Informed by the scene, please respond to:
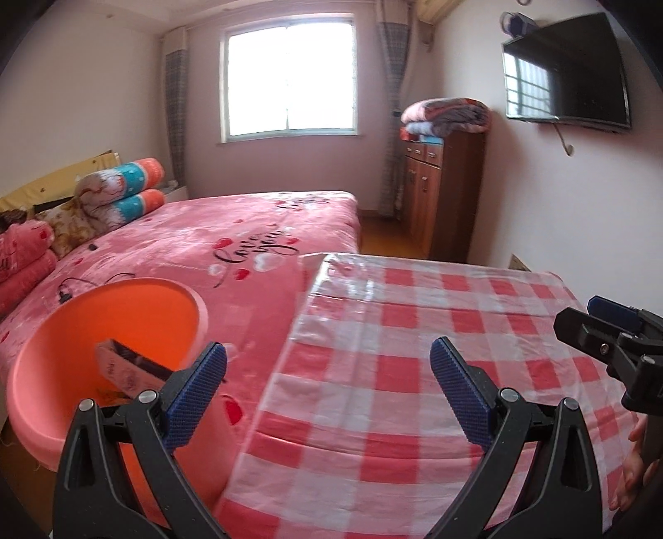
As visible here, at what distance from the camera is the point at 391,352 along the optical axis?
0.32 metres

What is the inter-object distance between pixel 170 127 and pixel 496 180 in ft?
9.85

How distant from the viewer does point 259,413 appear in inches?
9.34

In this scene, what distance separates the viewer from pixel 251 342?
462mm

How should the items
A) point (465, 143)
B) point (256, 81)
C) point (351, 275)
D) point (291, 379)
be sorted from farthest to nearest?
point (256, 81) → point (465, 143) → point (351, 275) → point (291, 379)

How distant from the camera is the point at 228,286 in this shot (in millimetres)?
629

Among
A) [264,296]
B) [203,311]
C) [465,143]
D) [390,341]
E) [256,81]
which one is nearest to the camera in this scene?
[203,311]

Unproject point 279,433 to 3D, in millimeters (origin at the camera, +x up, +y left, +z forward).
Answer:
(-166, 50, 219)

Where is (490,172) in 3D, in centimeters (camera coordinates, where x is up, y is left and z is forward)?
(57.9, -96.0, 119.8)

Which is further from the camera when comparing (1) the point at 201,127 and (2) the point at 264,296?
(1) the point at 201,127

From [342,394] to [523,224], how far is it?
1211 millimetres

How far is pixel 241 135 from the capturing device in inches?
91.38

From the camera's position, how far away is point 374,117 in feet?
6.93

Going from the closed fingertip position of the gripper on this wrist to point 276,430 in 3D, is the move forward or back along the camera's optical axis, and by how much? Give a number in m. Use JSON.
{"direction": "forward", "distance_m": 0.090}

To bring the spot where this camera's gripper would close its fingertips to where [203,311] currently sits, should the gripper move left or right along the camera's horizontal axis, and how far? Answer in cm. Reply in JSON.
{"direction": "left", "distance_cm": 10.0}

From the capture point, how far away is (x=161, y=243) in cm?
92.4

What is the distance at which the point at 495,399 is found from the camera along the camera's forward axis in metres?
0.06

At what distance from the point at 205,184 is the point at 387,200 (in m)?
1.98

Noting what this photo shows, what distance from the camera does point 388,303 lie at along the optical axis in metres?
0.40

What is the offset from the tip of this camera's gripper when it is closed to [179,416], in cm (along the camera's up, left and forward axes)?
(-1.3, 4.9, -6.7)

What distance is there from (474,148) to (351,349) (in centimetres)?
149.3

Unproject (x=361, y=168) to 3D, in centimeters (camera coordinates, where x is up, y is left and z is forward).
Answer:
(101.7, -33.1, 237.8)

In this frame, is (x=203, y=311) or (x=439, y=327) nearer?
(x=203, y=311)

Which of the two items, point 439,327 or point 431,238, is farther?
point 431,238

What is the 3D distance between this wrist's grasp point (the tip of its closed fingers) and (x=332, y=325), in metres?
0.23

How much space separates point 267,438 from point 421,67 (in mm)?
2782

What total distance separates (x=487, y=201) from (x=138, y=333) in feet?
5.42
